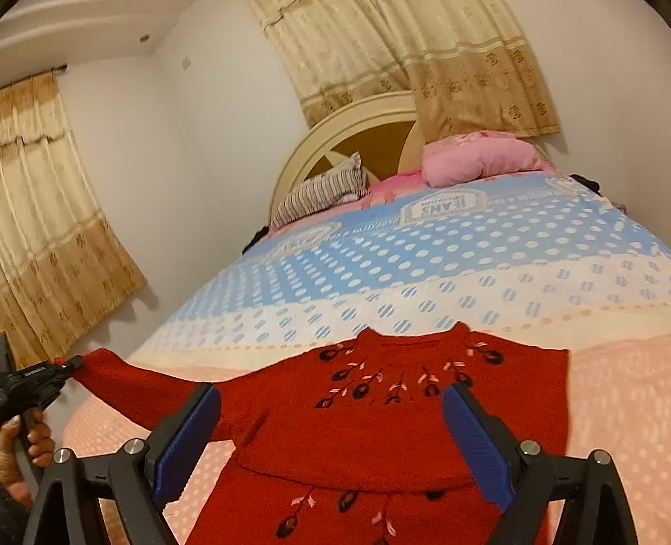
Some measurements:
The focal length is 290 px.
Input: How far into the scene is the point at [360, 149], counting from the camera (centimetres)? A rough figure will do. Write numbers in words.
Output: one hundred sixty-nine centimetres
Input: camera-to-point at [99, 264] minus camera-to-point at [486, 506] (centimetres)? A rough figure will do. Write numbers in words.
Output: one hundred nineteen centimetres
Input: What's the range from the camera to the point at [151, 358] (centimetres)? A rough figure will do. Write numbers in words.
Output: seventy-six centimetres
